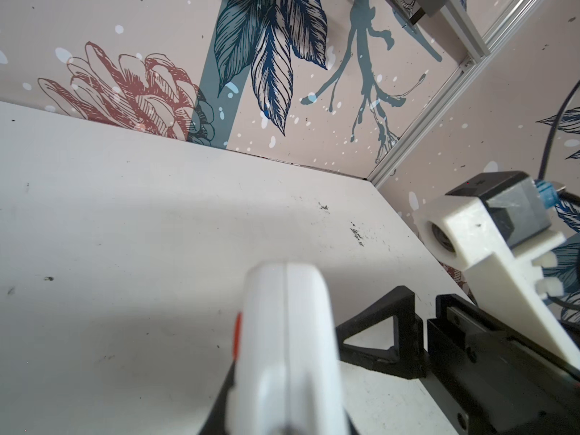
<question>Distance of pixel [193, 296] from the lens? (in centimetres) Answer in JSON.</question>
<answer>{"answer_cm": 26.5}</answer>
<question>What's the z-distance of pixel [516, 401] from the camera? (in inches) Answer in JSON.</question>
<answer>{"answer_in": 4.8}</answer>
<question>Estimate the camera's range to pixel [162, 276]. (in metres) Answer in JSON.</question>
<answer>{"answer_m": 0.262}</answer>
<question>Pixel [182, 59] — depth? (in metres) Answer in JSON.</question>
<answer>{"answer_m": 0.396}</answer>
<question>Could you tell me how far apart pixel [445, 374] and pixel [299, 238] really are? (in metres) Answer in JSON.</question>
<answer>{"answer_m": 0.279}</answer>
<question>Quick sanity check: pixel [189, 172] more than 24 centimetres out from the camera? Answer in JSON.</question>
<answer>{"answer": true}</answer>
